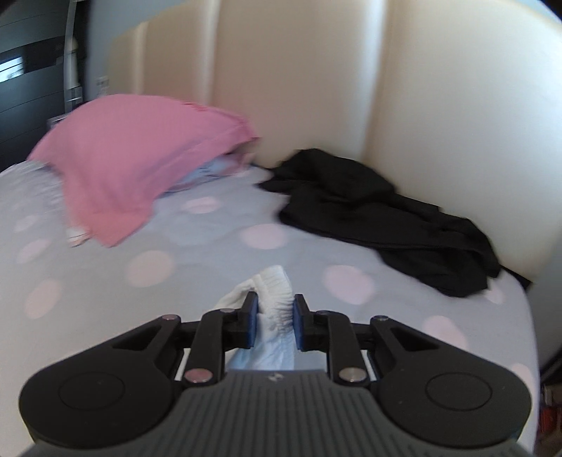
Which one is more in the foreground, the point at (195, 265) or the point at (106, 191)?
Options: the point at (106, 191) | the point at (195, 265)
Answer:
the point at (195, 265)
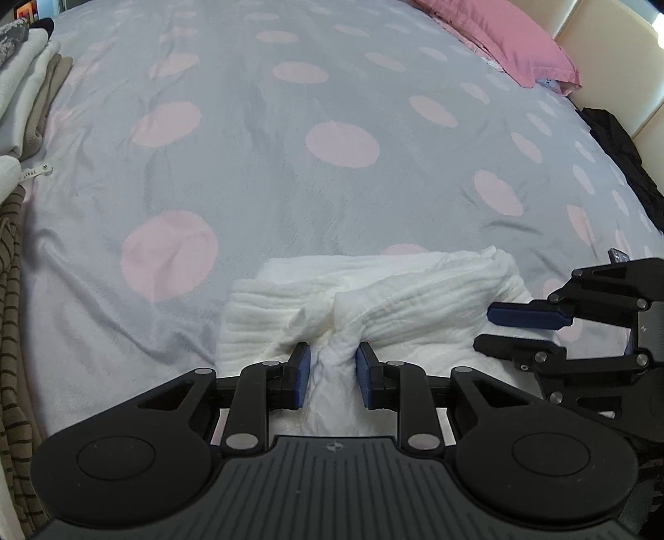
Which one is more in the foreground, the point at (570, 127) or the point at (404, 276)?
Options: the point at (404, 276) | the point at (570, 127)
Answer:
the point at (404, 276)
